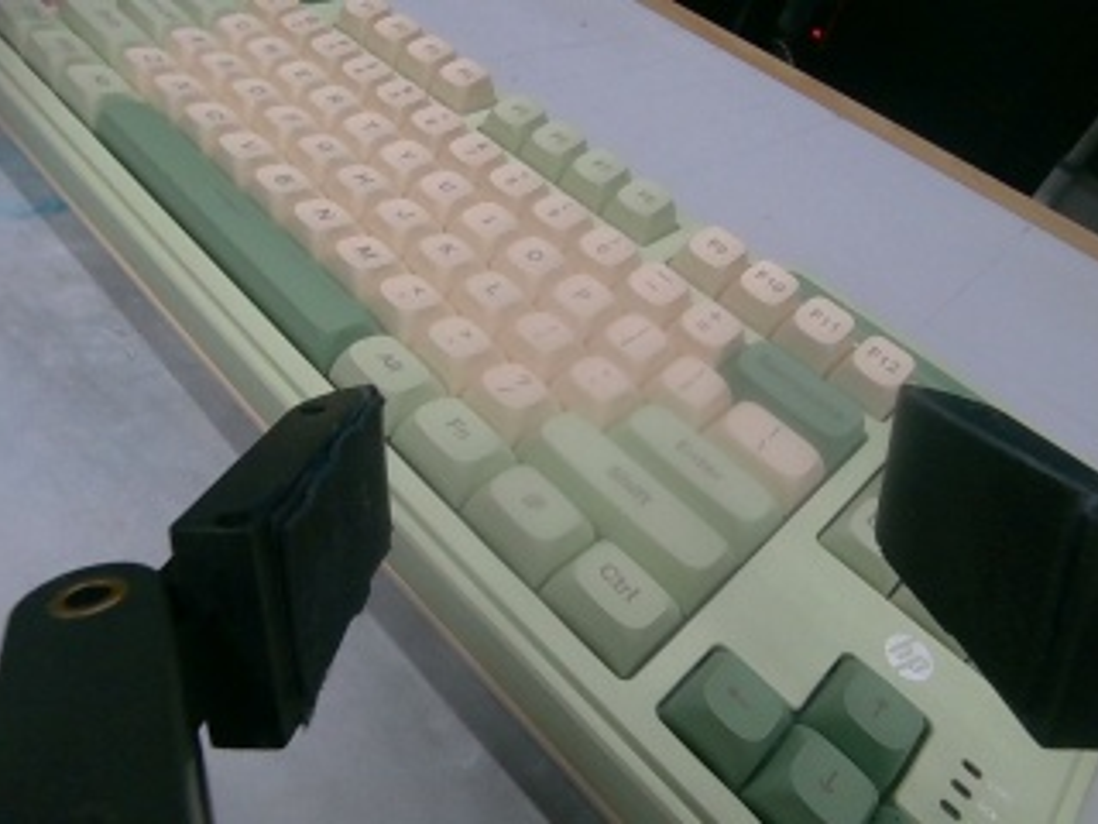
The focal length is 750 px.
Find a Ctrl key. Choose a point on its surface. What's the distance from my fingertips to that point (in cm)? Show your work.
Where the fingertips would meet: pixel (633, 469), depth: about 11.2 cm
Ctrl key: pixel (615, 605), depth: about 13.7 cm
Ahead = object depth - fingertip depth = 13.7 - 11.2 = 2.5 cm
Right of the fingertips: about -0.1 cm
Down from the fingertips: about 2.7 cm
Straight-line distance = sqrt(ahead^2 + right^2 + down^2) = sqrt(2.5^2 + (-0.1)^2 + 2.7^2) = 3.7 cm
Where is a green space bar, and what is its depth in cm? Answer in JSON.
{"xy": [286, 283], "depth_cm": 17.7}
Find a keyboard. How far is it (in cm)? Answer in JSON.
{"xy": [375, 228], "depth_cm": 20.2}
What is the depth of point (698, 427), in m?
0.177
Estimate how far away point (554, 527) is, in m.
0.146
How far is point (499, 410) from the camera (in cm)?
16.4
